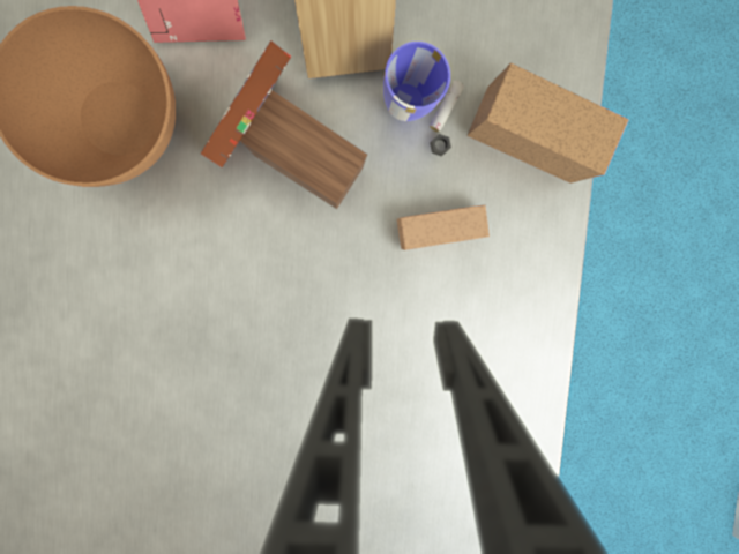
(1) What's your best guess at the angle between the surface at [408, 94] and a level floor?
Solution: 0°
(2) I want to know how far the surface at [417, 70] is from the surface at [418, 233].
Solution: 0.133 metres
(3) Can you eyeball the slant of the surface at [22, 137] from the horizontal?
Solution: 74°
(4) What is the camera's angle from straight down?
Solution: 6°
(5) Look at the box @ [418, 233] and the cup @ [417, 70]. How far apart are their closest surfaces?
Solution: 0.077 metres
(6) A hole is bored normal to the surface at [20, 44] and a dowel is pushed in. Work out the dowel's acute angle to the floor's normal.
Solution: 82°
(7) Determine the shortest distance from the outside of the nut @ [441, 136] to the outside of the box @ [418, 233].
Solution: 0.048 metres
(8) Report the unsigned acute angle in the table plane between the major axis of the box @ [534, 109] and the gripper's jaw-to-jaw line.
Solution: 21°
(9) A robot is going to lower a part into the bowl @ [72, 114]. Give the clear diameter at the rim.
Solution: 0.119 metres
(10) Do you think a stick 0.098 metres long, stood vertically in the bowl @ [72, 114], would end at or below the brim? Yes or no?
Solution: no
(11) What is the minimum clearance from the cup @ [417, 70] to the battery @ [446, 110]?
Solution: 0.010 metres
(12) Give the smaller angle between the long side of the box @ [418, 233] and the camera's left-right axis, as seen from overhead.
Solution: 9°
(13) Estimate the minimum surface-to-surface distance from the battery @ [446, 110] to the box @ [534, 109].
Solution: 0.020 metres
